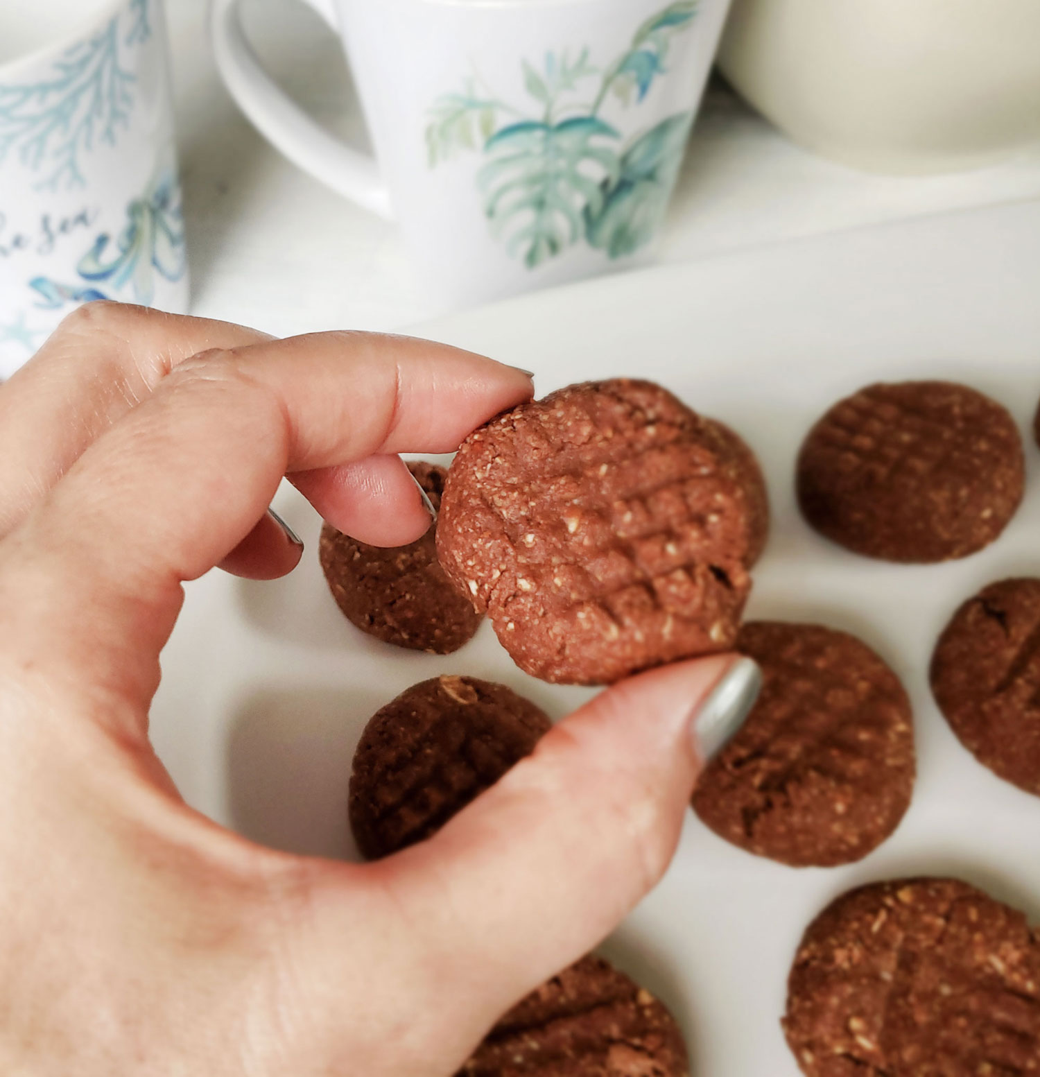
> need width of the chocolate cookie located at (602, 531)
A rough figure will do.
Roughly 5 cm
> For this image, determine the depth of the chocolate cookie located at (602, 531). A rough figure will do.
Roughly 22 cm
